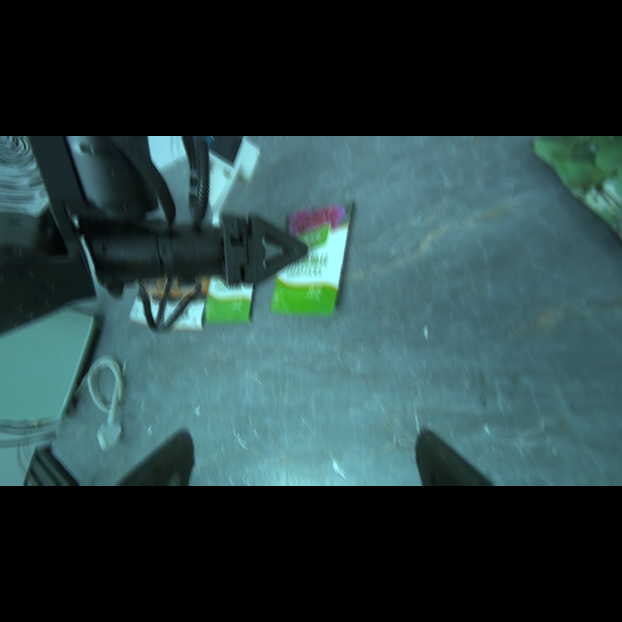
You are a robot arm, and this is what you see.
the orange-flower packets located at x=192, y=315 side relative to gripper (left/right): left
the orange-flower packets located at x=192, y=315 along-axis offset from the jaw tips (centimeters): 28.8
